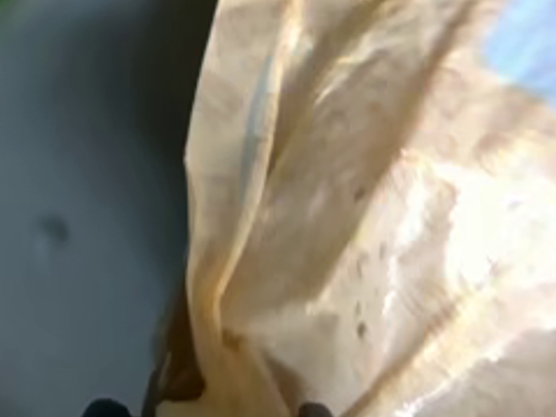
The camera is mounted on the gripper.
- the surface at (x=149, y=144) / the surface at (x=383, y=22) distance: 47 mm
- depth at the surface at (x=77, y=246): 138 mm
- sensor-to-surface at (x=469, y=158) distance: 135 mm
